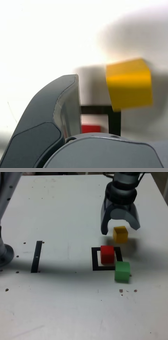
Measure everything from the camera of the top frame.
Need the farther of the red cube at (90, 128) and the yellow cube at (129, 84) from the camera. red cube
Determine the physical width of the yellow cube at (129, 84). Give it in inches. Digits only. 1.6
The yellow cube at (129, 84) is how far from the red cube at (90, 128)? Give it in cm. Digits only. 11.5
